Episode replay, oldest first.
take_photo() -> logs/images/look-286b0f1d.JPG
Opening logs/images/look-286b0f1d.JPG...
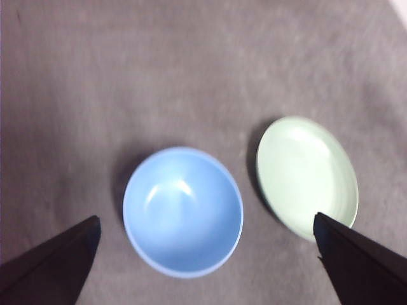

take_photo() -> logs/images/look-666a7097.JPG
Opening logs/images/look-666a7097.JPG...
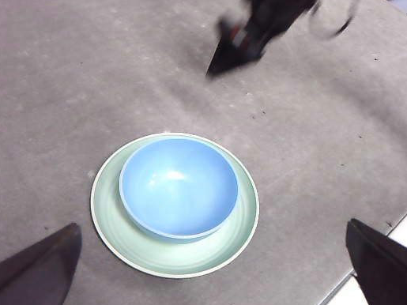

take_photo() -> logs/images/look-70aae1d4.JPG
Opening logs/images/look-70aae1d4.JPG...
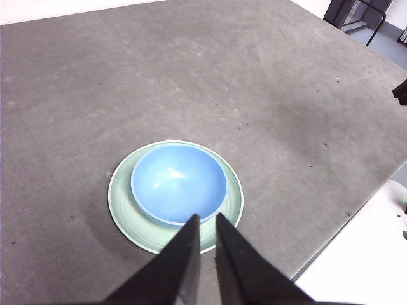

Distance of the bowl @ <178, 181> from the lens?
From where the picture was taken, the bowl @ <178, 181> is about 18.3 inches away.
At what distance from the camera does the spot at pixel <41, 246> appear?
Relative to the camera, the spot at pixel <41, 246> sits at a depth of 14.6 inches.
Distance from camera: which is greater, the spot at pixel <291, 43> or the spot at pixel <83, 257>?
Given the spot at pixel <291, 43> and the spot at pixel <83, 257>, the farther one from the lens is the spot at pixel <291, 43>.
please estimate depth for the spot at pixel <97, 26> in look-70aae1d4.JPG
Seen from the camera, the spot at pixel <97, 26> in look-70aae1d4.JPG lies at a depth of 28.3 inches.
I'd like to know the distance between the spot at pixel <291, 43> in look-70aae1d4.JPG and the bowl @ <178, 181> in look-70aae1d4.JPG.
The segment joining the spot at pixel <291, 43> in look-70aae1d4.JPG and the bowl @ <178, 181> in look-70aae1d4.JPG has a length of 23.8 inches.
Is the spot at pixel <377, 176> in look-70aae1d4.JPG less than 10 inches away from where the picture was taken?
No.
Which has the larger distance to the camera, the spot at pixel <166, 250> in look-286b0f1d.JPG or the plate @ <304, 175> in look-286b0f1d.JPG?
In terms of distance to the camera, between the spot at pixel <166, 250> in look-286b0f1d.JPG and the plate @ <304, 175> in look-286b0f1d.JPG the larger belongs to the plate @ <304, 175> in look-286b0f1d.JPG.
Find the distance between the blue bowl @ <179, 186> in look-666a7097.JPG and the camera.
The distance between the lens and the blue bowl @ <179, 186> in look-666a7097.JPG is 18.3 inches.
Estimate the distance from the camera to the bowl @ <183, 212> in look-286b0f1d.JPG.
The depth at the bowl @ <183, 212> in look-286b0f1d.JPG is 14.3 inches.
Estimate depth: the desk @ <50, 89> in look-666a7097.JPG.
Along the camera's viewing axis, the desk @ <50, 89> in look-666a7097.JPG is 21.5 inches out.
